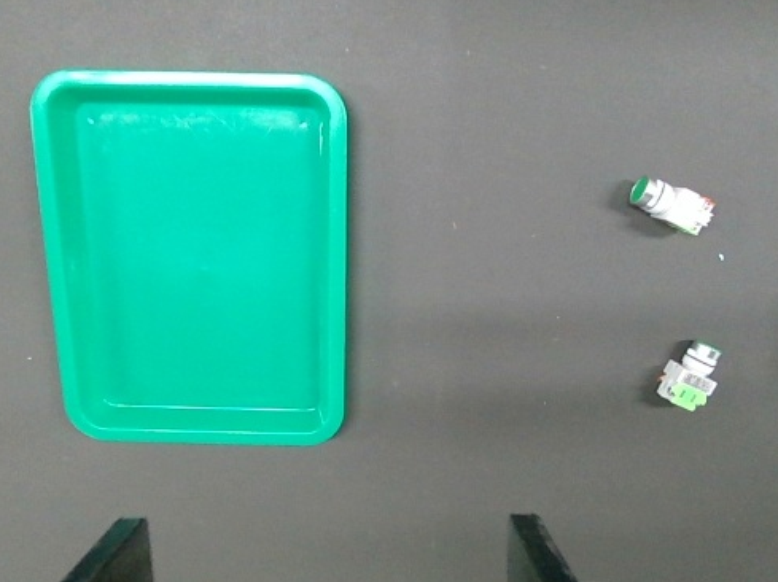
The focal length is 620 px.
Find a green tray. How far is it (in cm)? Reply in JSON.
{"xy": [191, 255], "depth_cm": 56.7}
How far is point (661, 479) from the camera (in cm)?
62.7
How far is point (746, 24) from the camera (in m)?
0.511
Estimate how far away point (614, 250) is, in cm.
56.4
